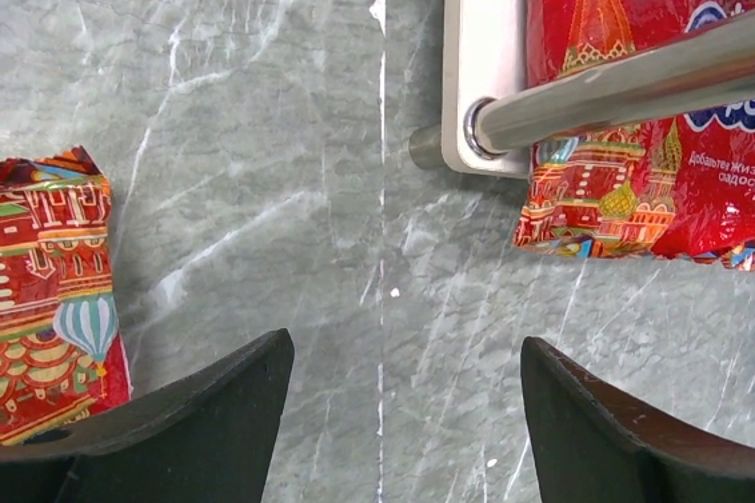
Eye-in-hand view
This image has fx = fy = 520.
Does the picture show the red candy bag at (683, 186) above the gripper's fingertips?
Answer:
Yep
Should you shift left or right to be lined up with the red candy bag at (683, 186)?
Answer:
right
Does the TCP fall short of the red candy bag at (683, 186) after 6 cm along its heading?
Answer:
Yep
